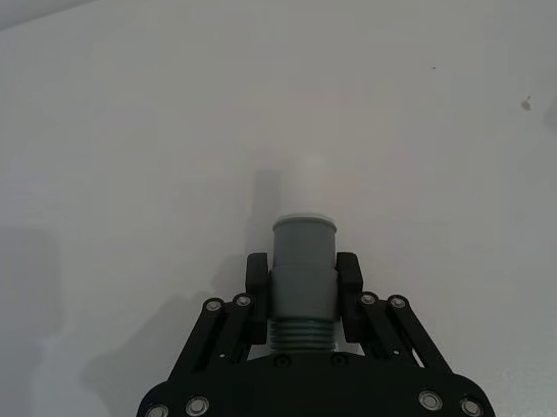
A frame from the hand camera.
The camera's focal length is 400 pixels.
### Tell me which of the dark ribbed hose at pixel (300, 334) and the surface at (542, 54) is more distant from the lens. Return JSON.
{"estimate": "surface at (542, 54)"}

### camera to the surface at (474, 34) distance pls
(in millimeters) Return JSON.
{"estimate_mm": 209}

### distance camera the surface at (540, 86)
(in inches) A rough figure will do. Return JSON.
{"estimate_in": 8}

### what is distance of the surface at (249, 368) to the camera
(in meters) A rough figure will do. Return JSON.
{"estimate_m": 0.11}

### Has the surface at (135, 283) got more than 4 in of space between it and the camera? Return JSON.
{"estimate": true}

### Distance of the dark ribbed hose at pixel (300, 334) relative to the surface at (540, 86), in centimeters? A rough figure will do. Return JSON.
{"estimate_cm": 18}

